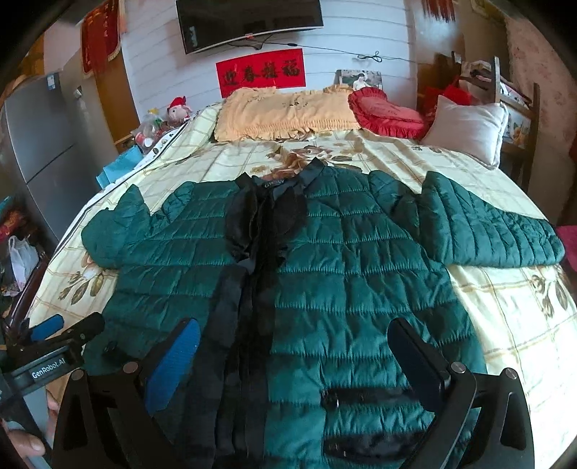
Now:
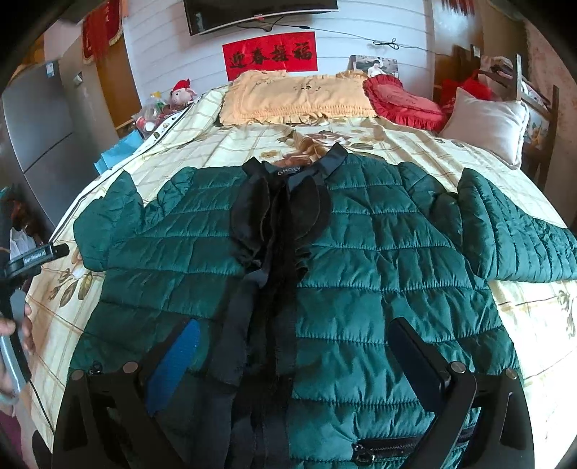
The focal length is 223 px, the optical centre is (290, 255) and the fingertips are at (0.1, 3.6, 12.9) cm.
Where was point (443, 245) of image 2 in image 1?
[400, 236]
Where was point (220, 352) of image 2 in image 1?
[217, 319]
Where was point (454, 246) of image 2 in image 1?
[411, 237]
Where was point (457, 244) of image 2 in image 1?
[414, 235]
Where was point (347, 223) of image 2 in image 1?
[320, 223]
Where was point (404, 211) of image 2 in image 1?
[368, 212]
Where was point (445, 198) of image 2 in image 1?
[406, 198]
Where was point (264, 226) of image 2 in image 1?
[252, 227]
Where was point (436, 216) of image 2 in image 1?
[396, 213]
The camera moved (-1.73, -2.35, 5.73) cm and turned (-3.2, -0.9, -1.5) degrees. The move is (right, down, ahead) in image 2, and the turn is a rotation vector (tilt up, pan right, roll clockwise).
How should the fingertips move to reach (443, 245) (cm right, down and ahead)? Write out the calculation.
In image 1: (400, 236)
Lens distortion: too large to triangulate
Depth ≈ 19.5 cm
Right of the camera ≈ 16.1 cm
Down from the camera ≈ -1.1 cm
Offset = (right, down, depth) − fingertips = (16.1, -1.1, 19.5) − (0.1, 3.6, 12.9) = (16.0, -4.7, 6.6) cm
Between the fingers? no
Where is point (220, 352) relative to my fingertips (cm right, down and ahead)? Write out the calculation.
In image 1: (217, 319)
Lens distortion: too large to triangulate
Depth ≈ 15.0 cm
Right of the camera ≈ -5.2 cm
Down from the camera ≈ 7.2 cm
Offset = (right, down, depth) − fingertips = (-5.2, 7.2, 15.0) − (0.1, 3.6, 12.9) = (-5.3, 3.6, 2.1) cm
Between the fingers? no
